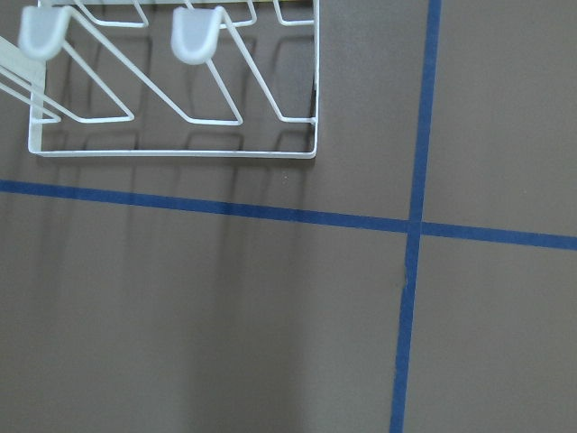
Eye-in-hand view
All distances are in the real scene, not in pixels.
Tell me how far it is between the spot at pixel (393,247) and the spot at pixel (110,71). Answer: 10.6 inches
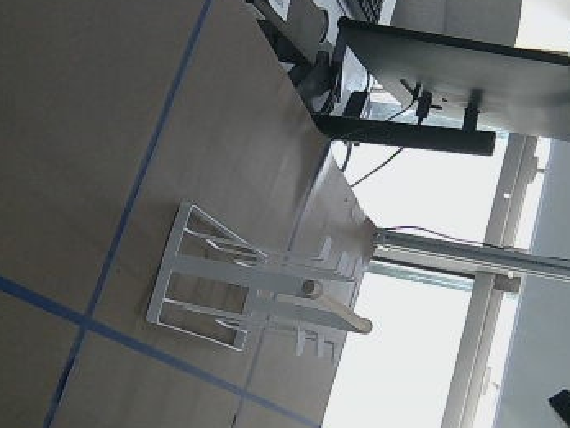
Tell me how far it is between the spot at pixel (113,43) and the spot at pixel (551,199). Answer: 91.7 inches
